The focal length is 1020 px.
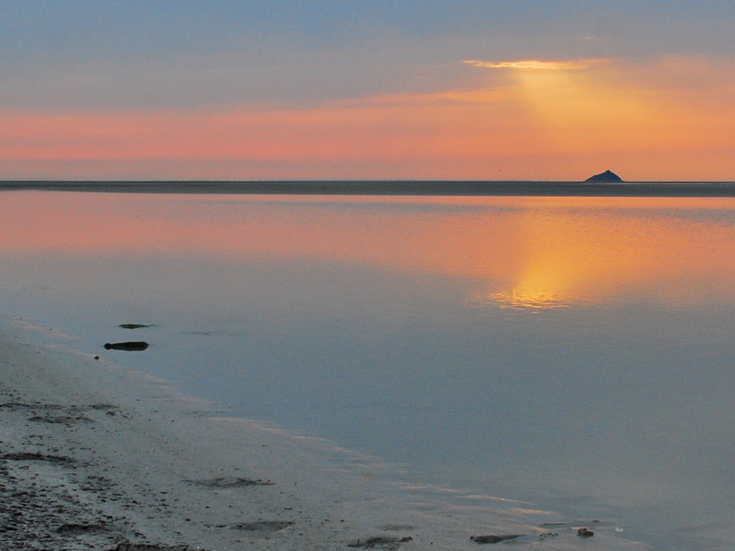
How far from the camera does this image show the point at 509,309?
1997 centimetres

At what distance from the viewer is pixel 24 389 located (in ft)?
40.0

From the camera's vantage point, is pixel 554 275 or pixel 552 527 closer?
pixel 552 527

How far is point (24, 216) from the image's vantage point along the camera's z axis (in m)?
66.4

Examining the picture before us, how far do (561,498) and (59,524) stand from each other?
3.69 meters

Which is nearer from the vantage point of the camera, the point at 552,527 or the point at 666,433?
the point at 552,527

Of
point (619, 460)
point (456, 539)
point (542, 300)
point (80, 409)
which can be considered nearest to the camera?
point (456, 539)

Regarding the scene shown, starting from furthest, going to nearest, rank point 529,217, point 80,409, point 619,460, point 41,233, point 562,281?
point 529,217, point 41,233, point 562,281, point 80,409, point 619,460

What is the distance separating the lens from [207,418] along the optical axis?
11.1 meters

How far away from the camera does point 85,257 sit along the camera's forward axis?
34539 mm

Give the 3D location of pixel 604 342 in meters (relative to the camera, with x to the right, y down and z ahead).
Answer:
(3.72, 1.04, 15.71)

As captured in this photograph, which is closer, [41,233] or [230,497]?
[230,497]

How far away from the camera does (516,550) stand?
672cm

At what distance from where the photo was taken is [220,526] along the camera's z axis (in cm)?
716

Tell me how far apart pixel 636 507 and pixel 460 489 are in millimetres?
1458

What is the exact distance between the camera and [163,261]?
32.5 meters

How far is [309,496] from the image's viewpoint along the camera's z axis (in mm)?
8023

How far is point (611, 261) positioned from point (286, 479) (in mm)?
24406

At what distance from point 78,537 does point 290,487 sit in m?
2.01

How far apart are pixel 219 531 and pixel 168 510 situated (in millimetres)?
655

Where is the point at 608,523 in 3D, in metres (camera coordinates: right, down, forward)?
(1.77, 1.84, 7.31)

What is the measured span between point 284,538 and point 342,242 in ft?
111

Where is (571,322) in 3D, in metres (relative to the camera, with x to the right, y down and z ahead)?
(3.66, 0.84, 18.00)
